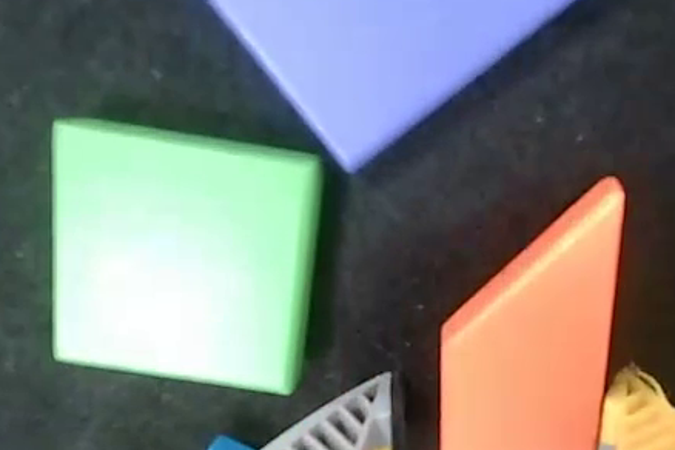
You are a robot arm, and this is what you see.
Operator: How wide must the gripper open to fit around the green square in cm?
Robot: 3.5
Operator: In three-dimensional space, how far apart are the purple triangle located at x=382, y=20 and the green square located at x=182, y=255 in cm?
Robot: 4.1
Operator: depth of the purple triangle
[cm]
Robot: 8.8
